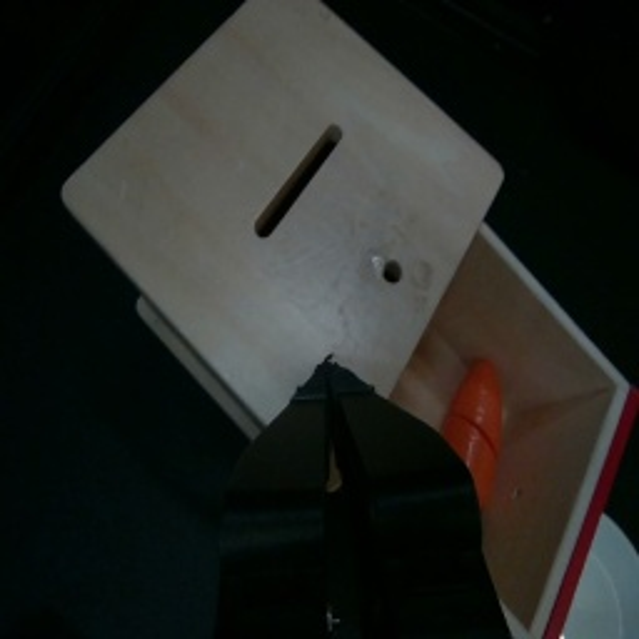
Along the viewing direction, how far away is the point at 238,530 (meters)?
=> About 0.07 m
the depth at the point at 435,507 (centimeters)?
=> About 7 cm
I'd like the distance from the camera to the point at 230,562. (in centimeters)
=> About 7 cm
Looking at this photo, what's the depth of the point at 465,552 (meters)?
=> About 0.07 m
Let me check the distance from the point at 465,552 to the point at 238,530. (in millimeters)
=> About 42 mm
